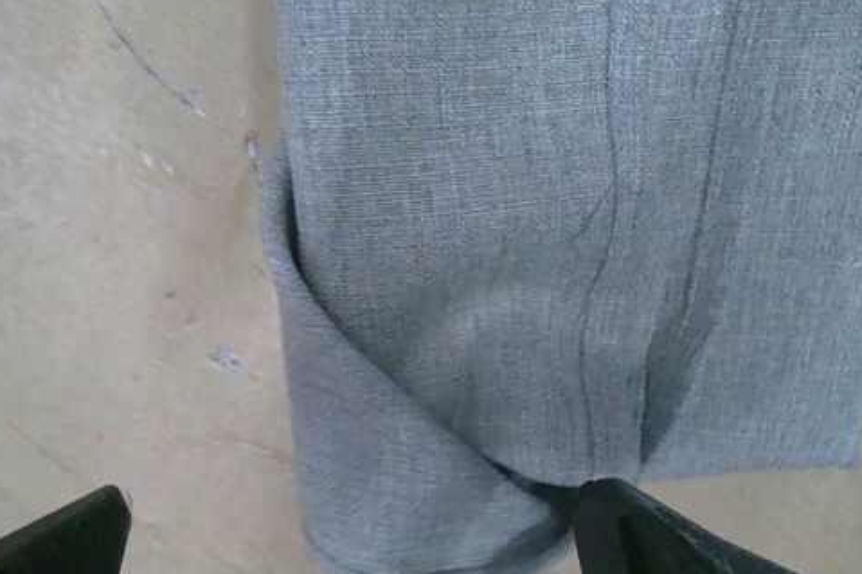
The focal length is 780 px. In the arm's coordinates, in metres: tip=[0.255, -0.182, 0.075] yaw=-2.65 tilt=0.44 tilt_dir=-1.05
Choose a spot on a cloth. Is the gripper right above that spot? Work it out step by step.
Cloth: pixel (591, 179)
Going straight down, the gripper lands at: (370, 429)
Error right in the picture ≈ 0.049 m
Error up in the picture ≈ 0.053 m
Picture right, in the arm's axes = (cos(yaw), sin(yaw)) = (cos(-2.65), sin(-2.65)) = (-0.882, -0.472)
Picture up, in the arm's axes = (-sin(yaw), cos(yaw)) = (0.472, -0.882)
Move = error right × picture right + error up × picture up = 0.049 × (-0.882, -0.472) + 0.053 × (0.472, -0.882) = (-0.018, -0.070) m
Goal = tip + move = (0.255, -0.182) + (-0.018, -0.070) = (0.237, -0.252) m
Length of the move = √((-0.018)² + (-0.070)²) = 0.072 m
Lined up (within 0.02 m)? 0.072 ≥ 0.02, so no
